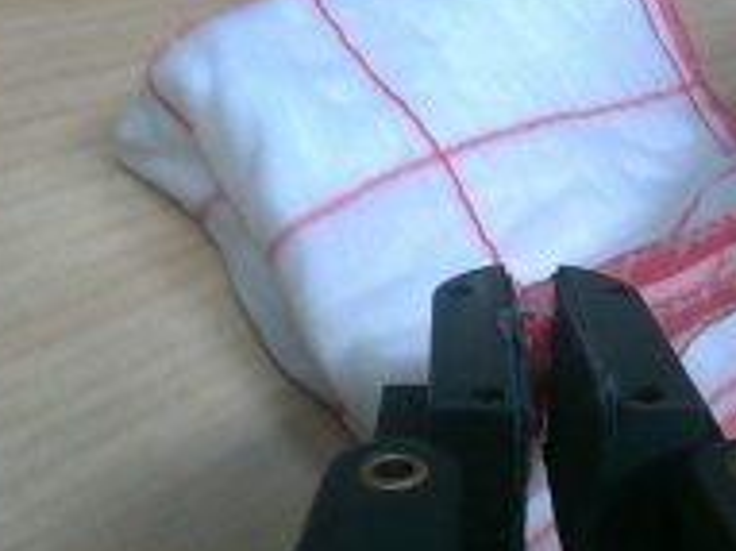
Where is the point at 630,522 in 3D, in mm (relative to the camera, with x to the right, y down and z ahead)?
(24, 22, 72)

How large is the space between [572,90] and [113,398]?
11.0 centimetres

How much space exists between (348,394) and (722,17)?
20.4 cm

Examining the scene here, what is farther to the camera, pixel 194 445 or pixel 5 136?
pixel 5 136

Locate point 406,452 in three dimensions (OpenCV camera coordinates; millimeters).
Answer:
(3, 15, 71)

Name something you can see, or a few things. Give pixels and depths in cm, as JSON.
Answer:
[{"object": "red hem", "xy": [710, 244], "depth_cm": 12.8}]

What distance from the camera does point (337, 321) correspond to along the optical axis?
0.134 metres

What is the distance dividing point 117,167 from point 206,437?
0.193 feet

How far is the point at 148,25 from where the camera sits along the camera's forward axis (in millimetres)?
191

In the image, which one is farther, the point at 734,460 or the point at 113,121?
the point at 113,121

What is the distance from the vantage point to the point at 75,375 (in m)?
0.139

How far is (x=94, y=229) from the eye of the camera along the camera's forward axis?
0.157 meters

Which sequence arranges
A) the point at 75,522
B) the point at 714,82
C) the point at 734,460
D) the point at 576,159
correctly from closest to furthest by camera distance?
the point at 734,460, the point at 75,522, the point at 576,159, the point at 714,82

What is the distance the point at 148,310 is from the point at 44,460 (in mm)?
31

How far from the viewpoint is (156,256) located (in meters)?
0.157

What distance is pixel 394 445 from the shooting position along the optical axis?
72mm

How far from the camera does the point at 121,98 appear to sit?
0.177 meters

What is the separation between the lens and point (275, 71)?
0.488 feet
